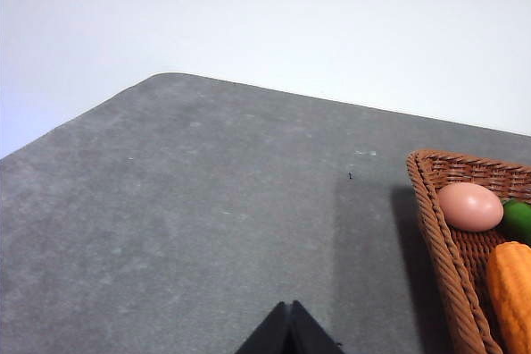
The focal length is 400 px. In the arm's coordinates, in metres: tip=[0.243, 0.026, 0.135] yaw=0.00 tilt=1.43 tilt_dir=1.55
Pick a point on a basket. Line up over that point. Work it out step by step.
Basket: at (448, 259)
Going straight down, the gripper lands: below the image
Error right in the image ≈ 0.111 m
Error up in the image ≈ 0.127 m
Image right, in the arm's axes = (cos(yaw), sin(yaw)) = (cos(0.00), sin(0.00)) = (1.000, 0.000)
Image up, in the arm's axes = (-sin(yaw), cos(yaw)) = (0.000, 1.000)
Move = error right · image right + error up · image up = 0.111 · (1.000, 0.000) + 0.127 · (0.000, 1.000) = (0.111, 0.127) m
Goal = tip + move = (0.243, 0.026) + (0.111, 0.127) = (0.354, 0.153) m
Distance to move = √(0.111² + 0.127²) = 0.169 m
Already lined up (within 0.02 m)? 0.169 ≥ 0.02, so no
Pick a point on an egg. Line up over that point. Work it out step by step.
Egg: at (471, 206)
Going straight down, the gripper lands: below the image
Error right in the image ≈ 0.181 m
Error up in the image ≈ 0.247 m
Image right, in the arm's axes = (cos(yaw), sin(yaw)) = (cos(0.00), sin(0.00)) = (1.000, 0.000)
Image up, in the arm's axes = (-sin(yaw), cos(yaw)) = (0.000, 1.000)
Move = error right · image right + error up · image up = 0.181 · (1.000, 0.000) + 0.247 · (0.000, 1.000) = (0.181, 0.247) m
Goal = tip + move = (0.243, 0.026) + (0.181, 0.247) = (0.424, 0.273) m
Distance to move = √(0.181² + 0.247²) = 0.306 m
Already lined up (within 0.02 m)? 0.306 ≥ 0.02, so no
